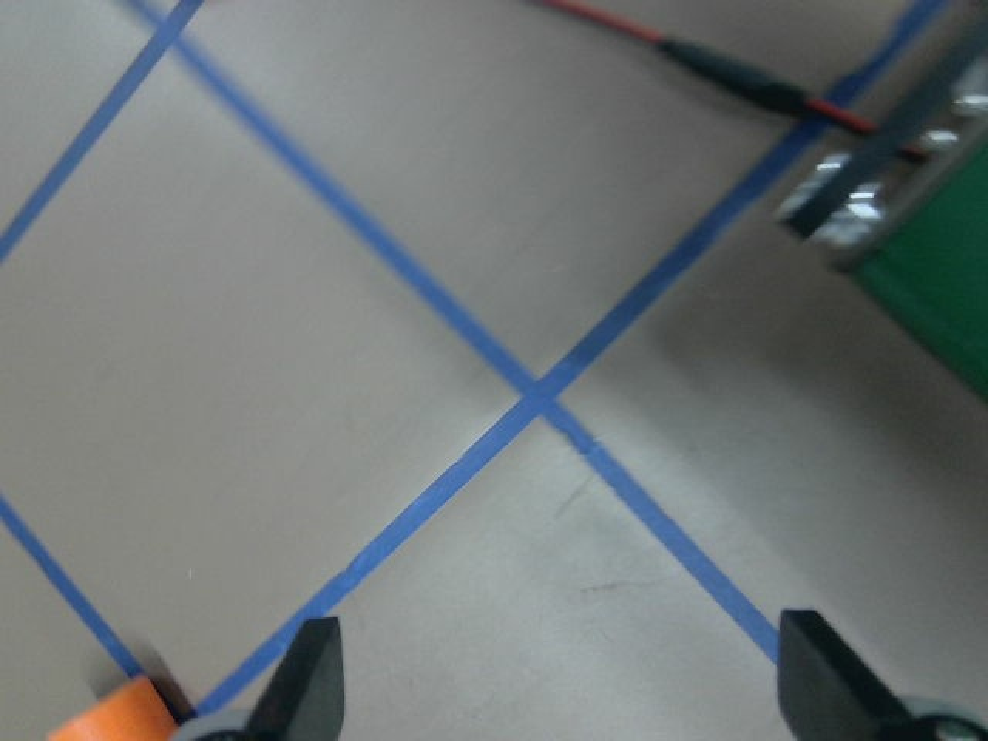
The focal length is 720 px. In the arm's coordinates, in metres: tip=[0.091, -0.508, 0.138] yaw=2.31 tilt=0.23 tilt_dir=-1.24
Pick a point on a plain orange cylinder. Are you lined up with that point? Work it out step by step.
Plain orange cylinder: pixel (131, 713)
Spot straight below the gripper: (603, 499)
Error right in the image ≈ -0.222 m
Error up in the image ≈ -0.104 m
Image right, in the arm's axes = (cos(yaw), sin(yaw)) = (cos(2.31), sin(2.31)) = (-0.674, 0.739)
Image up, in the arm's axes = (-sin(yaw), cos(yaw)) = (-0.739, -0.674)
Move = error right * image right + error up * image up = -0.222 * (-0.674, 0.739) + (-0.104) * (-0.739, -0.674) = (0.226, -0.094) m
Goal = tip + move = (0.091, -0.508) + (0.226, -0.094) = (0.317, -0.602) m
Length of the move = sqrt(0.226^2 + (-0.094)^2) = 0.245 m
Lined up (within 0.02 m)? 0.245 >= 0.02, so no
